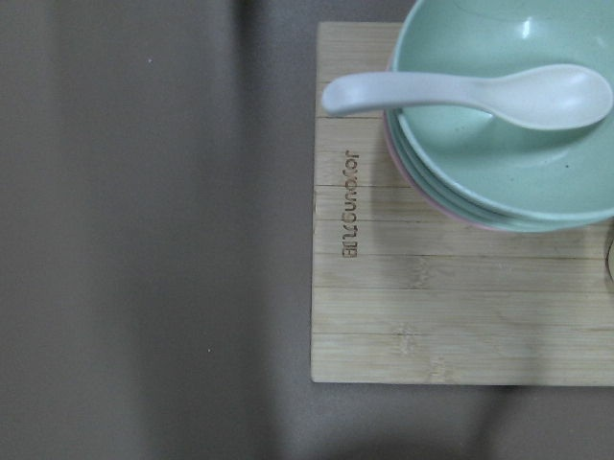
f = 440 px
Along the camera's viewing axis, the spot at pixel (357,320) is 296 millimeters out.
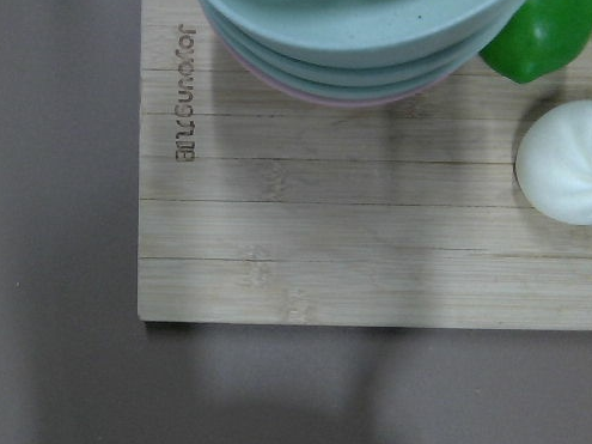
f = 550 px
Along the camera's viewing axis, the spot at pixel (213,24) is 215 millimeters out.
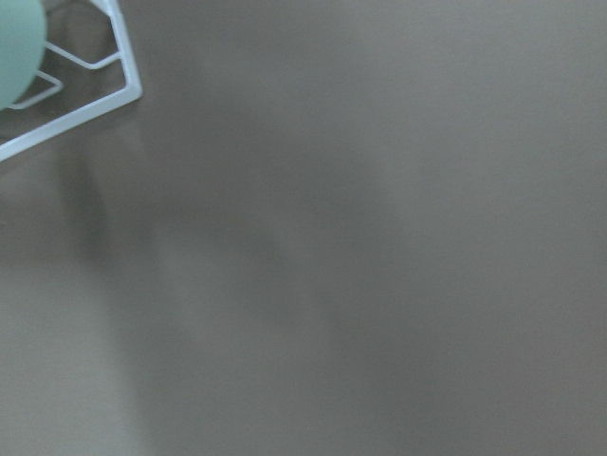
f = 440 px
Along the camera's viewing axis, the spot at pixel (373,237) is 265 millimeters out.
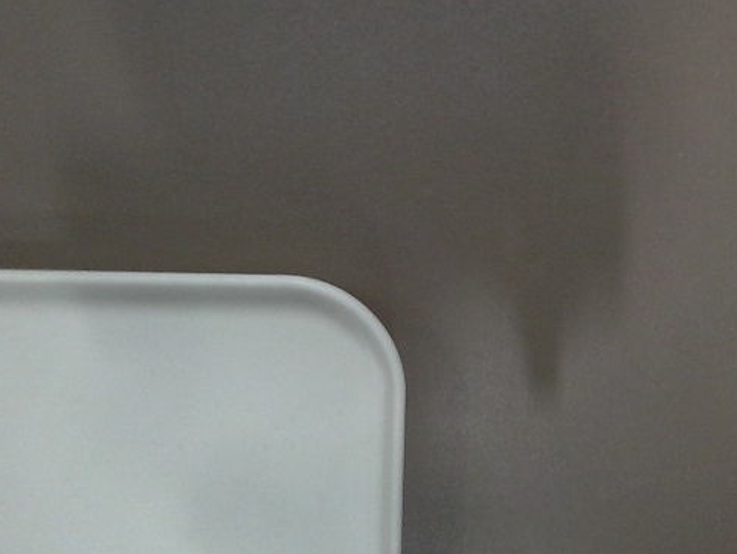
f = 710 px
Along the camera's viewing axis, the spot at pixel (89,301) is 207 millimeters out.
